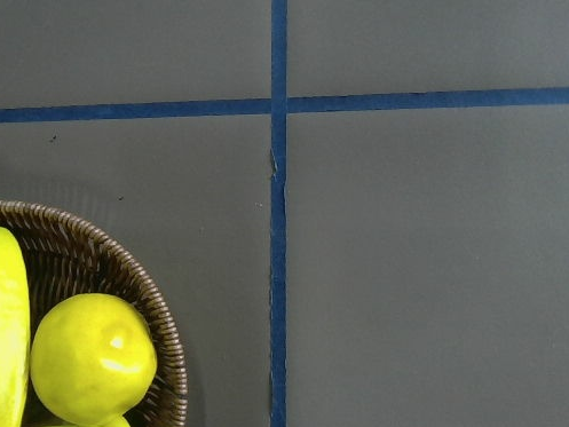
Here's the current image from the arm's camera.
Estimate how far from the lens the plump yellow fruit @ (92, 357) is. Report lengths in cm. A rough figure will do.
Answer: The plump yellow fruit @ (92, 357) has a depth from the camera of 29 cm.
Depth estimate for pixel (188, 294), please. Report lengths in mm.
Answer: Along the camera's viewing axis, pixel (188, 294) is 355 mm out.
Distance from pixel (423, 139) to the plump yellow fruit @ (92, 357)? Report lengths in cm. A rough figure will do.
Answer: A straight line from the plump yellow fruit @ (92, 357) to pixel (423, 139) would be 24 cm long.
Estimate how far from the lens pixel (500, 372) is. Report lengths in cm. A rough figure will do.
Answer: Relative to the camera, pixel (500, 372) sits at a depth of 33 cm.
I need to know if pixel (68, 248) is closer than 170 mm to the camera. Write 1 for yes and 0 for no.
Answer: 0
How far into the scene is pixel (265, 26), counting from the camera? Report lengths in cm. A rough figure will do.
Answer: The range from the camera to pixel (265, 26) is 35 cm.
